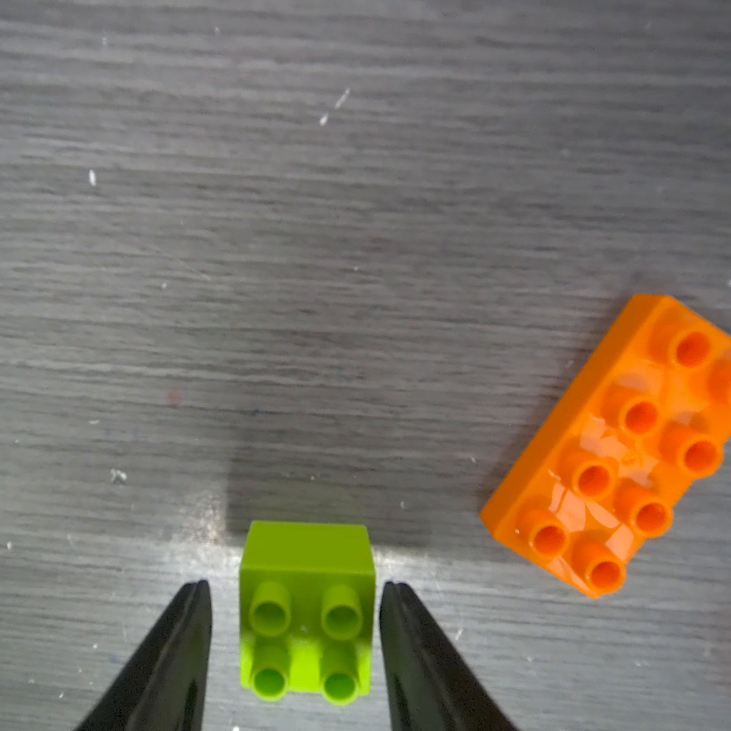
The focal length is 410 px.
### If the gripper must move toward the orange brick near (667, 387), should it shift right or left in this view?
right

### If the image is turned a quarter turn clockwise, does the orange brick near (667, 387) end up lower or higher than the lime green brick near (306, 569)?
lower

